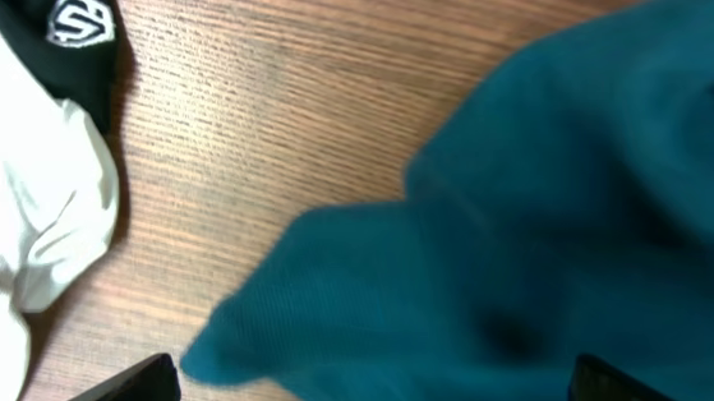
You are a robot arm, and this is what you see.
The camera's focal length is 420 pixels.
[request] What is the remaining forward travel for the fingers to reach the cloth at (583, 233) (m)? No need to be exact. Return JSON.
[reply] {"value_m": 0.05}
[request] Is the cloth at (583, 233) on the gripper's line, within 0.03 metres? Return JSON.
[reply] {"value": false}
